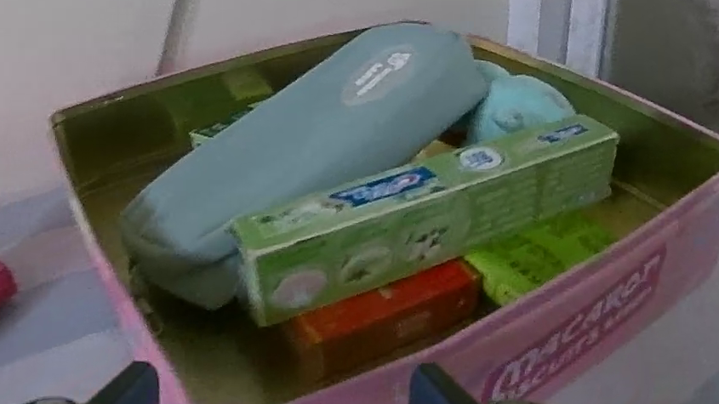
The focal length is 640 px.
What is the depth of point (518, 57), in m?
0.406
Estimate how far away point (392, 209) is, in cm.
25.9
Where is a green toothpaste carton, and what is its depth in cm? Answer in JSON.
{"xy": [424, 225], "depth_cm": 26.7}
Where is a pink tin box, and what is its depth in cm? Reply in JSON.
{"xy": [577, 310], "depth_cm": 21.8}
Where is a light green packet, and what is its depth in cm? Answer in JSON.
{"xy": [539, 252], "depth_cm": 27.9}
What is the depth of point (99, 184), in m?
0.428
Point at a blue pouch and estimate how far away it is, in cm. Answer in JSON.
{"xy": [298, 158], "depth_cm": 30.7}
